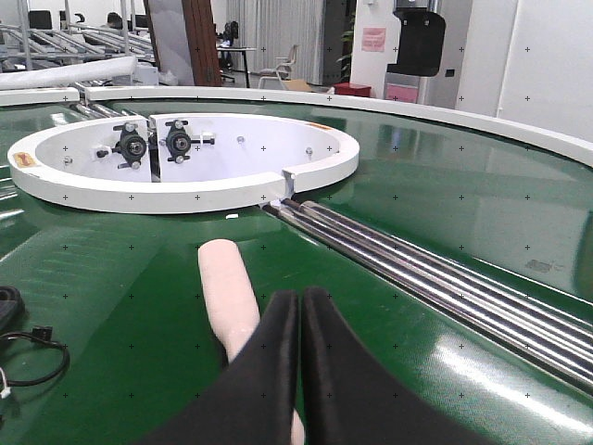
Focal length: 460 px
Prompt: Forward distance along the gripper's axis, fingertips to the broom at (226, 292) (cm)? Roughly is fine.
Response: 21 centimetres

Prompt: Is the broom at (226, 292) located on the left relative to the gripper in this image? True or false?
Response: true

